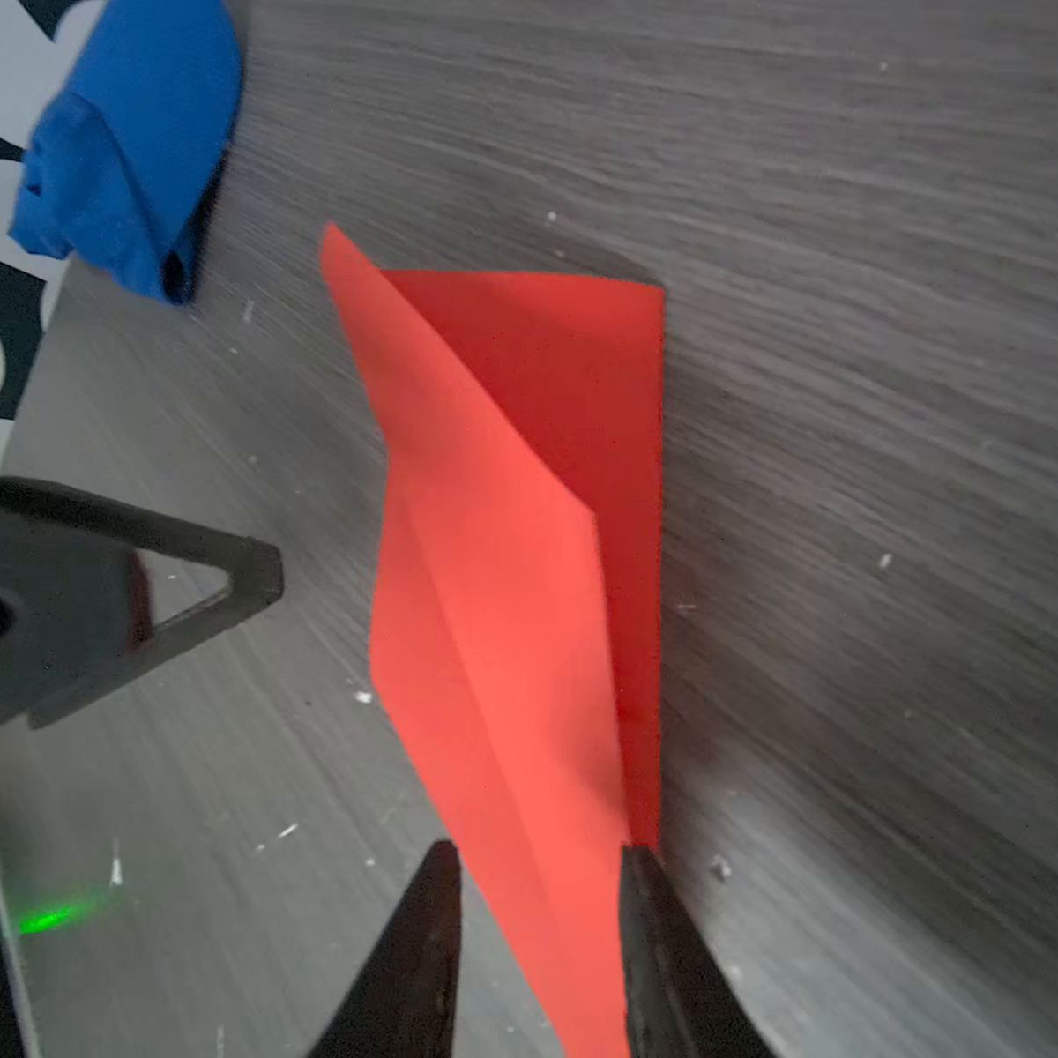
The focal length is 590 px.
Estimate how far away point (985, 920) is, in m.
0.104
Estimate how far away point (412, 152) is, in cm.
21.7
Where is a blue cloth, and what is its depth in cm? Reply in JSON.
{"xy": [133, 130], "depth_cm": 28.5}
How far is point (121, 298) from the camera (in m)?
0.346
